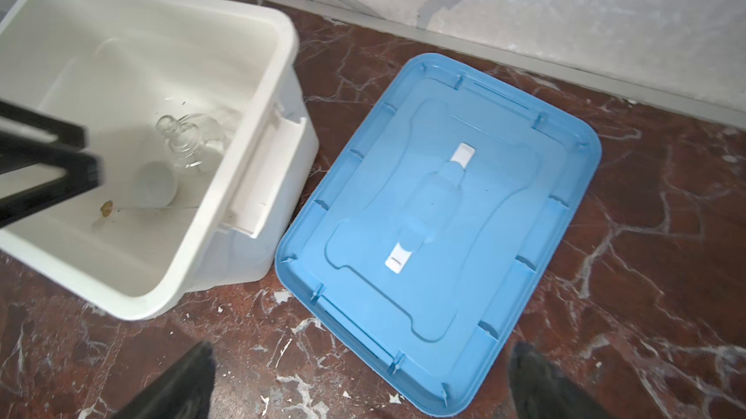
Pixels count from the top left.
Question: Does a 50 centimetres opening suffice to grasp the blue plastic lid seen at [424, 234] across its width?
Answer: Yep.

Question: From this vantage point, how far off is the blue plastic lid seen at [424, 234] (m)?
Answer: 0.332 metres.

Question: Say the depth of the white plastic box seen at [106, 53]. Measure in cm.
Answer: 37.5 centimetres.

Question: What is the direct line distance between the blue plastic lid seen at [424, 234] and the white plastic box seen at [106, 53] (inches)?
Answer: 17.8 inches.

